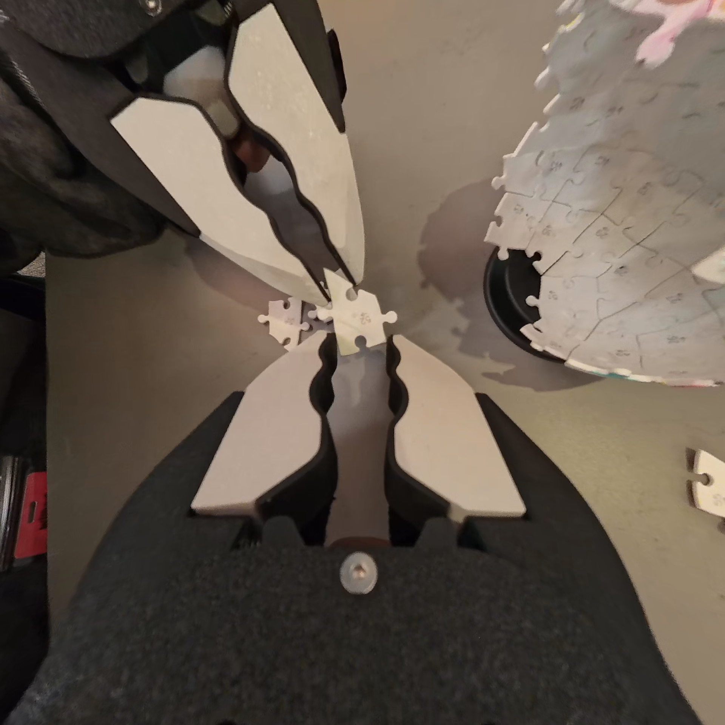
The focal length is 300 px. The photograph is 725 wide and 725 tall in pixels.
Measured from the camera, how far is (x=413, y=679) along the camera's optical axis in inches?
1.54

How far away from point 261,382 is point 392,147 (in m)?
0.203

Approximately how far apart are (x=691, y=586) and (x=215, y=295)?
30.0 cm

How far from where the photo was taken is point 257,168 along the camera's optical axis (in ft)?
0.571

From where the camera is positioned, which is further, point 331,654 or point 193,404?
point 193,404

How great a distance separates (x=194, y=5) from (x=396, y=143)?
14.7cm

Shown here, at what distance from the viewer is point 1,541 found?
18.9cm

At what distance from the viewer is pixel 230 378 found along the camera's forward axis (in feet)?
0.664

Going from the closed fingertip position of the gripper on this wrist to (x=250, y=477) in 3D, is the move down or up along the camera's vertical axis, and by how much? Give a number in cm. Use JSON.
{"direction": "down", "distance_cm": 3.6}

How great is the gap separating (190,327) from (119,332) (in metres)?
0.062

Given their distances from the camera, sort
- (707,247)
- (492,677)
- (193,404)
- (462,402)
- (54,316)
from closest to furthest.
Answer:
(492,677), (462,402), (707,247), (193,404), (54,316)

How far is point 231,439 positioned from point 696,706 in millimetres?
211

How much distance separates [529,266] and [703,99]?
8.2 cm

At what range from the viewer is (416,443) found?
7.7 cm

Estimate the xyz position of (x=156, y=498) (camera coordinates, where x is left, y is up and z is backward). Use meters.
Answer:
(0.043, -0.028, -0.064)

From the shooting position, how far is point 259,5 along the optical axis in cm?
9.8

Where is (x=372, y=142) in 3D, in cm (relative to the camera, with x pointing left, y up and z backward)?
(-0.7, 15.7, -21.7)

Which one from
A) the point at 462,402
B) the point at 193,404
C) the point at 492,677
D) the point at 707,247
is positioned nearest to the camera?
the point at 492,677

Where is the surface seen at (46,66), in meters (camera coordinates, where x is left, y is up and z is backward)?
(0.097, 0.091, -0.093)

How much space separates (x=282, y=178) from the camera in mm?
228

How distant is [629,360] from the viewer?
0.417 ft

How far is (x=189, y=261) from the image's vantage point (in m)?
0.231

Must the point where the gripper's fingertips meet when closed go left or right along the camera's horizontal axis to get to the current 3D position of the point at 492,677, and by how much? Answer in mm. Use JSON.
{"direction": "right", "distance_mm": 17}

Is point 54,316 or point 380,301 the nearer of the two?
point 380,301

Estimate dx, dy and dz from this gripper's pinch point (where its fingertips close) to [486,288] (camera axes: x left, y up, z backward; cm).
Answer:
(-7.2, 3.2, -3.2)

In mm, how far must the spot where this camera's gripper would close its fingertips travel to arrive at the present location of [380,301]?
57

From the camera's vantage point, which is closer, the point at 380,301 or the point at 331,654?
the point at 331,654
